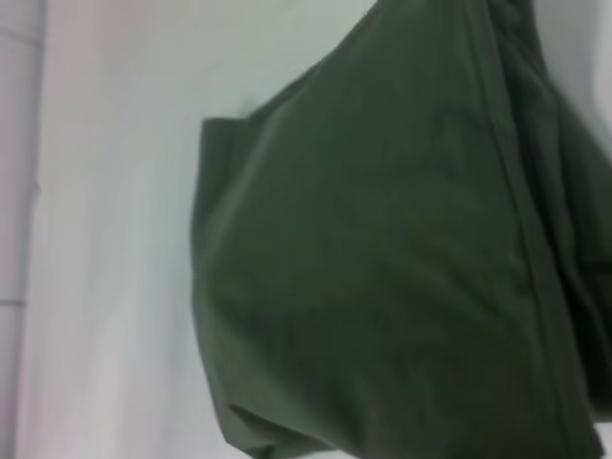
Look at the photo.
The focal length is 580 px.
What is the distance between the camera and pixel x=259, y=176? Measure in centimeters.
30.2 cm.
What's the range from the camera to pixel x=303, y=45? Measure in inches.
15.4 in.
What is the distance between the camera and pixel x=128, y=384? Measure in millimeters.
517 mm.
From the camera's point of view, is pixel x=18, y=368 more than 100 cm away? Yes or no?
No.
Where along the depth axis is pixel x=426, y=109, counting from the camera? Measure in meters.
0.250 m.
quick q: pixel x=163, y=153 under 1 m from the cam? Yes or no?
Yes.
